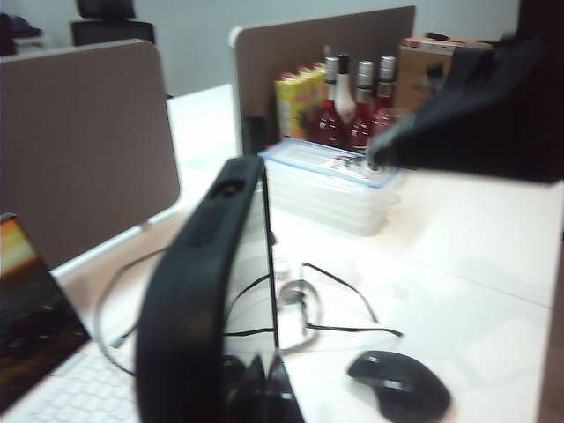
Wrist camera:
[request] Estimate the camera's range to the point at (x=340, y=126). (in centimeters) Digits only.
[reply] 97.3
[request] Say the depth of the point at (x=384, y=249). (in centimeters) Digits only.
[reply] 75.9
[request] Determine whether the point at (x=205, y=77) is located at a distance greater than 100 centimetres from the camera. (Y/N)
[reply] Y
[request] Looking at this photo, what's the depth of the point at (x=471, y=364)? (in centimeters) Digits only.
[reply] 53.4
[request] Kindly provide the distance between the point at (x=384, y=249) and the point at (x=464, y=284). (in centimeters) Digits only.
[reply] 15.0
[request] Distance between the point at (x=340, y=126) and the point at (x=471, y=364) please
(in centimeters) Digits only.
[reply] 61.3
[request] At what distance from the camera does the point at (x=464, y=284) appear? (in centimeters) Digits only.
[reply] 67.3
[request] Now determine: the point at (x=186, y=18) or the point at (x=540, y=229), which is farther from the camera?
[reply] point at (x=186, y=18)
